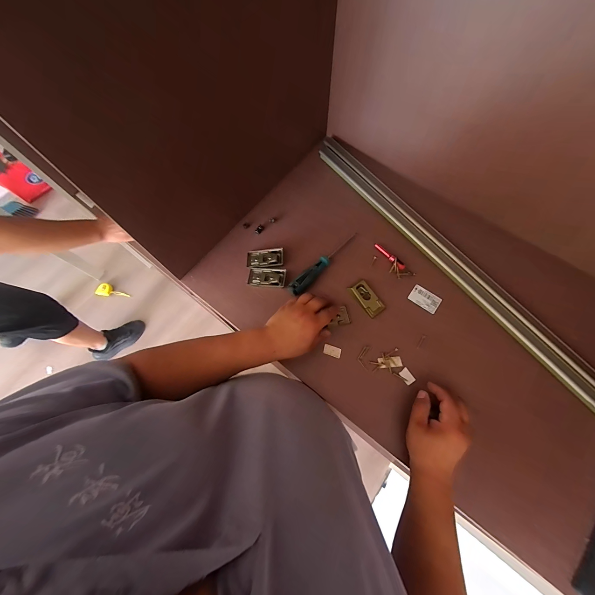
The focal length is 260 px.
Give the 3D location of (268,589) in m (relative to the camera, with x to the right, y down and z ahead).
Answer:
(-0.019, 0.193, 0.174)

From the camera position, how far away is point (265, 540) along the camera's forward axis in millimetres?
198

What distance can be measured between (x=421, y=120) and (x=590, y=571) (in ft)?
2.821

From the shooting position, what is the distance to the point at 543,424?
0.492 meters

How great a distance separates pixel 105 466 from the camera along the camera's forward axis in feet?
0.653

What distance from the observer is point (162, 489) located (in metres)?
0.203

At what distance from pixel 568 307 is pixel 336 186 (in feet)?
1.889

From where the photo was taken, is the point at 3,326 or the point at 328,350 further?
the point at 3,326

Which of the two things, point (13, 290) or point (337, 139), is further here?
point (13, 290)

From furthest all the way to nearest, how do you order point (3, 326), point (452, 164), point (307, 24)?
point (3, 326) → point (452, 164) → point (307, 24)

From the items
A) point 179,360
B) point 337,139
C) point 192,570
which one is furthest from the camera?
point 337,139

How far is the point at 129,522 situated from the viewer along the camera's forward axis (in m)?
0.178

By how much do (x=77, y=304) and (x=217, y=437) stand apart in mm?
1922

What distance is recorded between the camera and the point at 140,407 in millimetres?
270

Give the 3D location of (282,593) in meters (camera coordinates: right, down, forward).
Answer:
(-0.010, 0.198, 0.176)

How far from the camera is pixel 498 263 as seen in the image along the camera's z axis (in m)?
0.657

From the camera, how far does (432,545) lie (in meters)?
0.355

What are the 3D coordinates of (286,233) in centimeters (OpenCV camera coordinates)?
(-2.8, -15.6, 64.1)

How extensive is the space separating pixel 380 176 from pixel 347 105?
0.647 feet

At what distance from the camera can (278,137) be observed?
59.1 cm

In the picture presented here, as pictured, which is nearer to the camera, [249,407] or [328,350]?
[249,407]

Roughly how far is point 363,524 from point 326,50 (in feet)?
2.648

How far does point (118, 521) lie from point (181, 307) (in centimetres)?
152.9
